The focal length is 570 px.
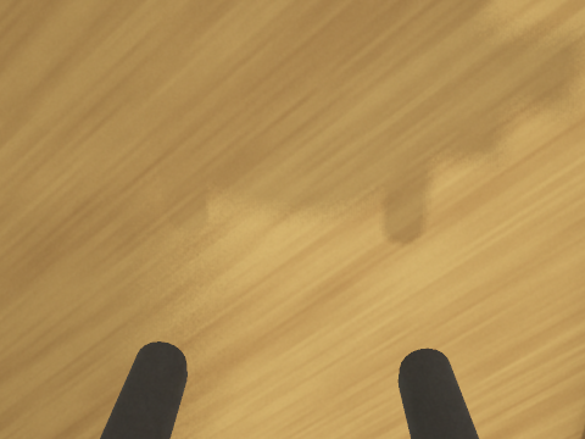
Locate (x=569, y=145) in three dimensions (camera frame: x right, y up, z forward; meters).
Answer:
(0.049, 0.013, 0.101)

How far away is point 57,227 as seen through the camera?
4.47 inches

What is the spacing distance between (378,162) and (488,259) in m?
0.03

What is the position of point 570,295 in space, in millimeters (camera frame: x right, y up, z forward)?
(55, -15, 114)

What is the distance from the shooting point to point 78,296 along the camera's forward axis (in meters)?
0.12

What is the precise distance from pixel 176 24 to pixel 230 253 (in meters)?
0.04

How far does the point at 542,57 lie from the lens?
0.10 metres

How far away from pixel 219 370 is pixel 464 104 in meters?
0.07

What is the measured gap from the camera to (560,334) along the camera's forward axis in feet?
0.39

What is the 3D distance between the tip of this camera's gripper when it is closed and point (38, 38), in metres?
0.07

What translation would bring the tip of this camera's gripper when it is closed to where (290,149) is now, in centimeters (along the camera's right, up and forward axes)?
(0.0, 3.5, 1.5)

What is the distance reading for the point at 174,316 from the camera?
12.1 centimetres

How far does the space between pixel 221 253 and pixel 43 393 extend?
0.06 metres

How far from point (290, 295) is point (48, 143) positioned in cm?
5.5

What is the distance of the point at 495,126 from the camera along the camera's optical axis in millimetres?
101

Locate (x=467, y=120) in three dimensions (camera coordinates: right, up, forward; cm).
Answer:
(3.1, 1.7, 10.0)

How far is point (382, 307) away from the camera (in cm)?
11.7

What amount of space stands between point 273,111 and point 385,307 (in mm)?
46

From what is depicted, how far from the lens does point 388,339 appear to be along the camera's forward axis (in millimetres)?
120

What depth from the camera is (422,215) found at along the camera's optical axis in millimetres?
108
